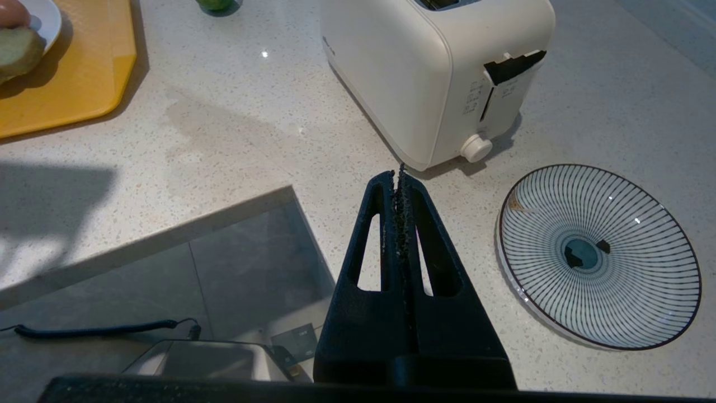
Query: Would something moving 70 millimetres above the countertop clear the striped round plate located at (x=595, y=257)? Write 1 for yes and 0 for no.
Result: 1
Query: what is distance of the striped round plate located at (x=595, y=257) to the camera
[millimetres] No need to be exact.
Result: 371
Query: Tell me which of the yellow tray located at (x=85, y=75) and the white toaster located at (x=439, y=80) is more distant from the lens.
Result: yellow tray
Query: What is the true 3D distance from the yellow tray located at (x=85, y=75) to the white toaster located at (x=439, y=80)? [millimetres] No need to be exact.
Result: 451
